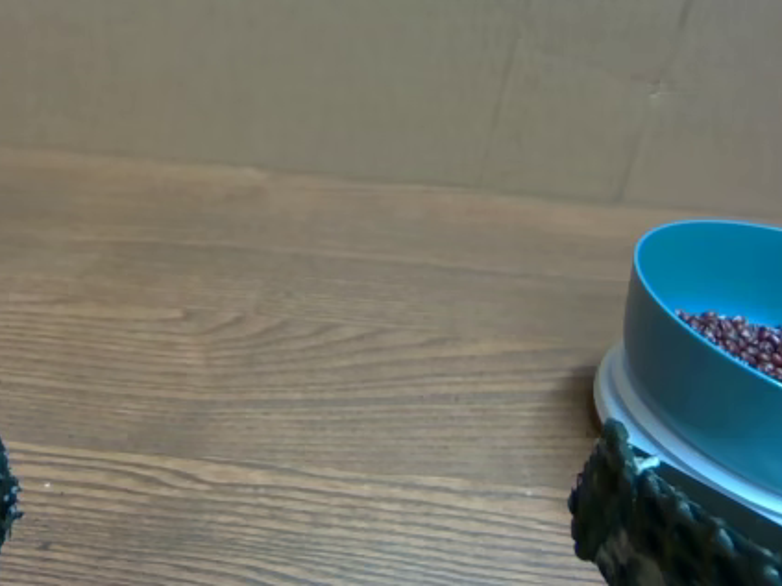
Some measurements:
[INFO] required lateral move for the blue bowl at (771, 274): right
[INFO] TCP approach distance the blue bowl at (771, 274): 0.235 m
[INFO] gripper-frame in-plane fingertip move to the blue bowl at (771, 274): right by 0.270 m; down by 0.090 m
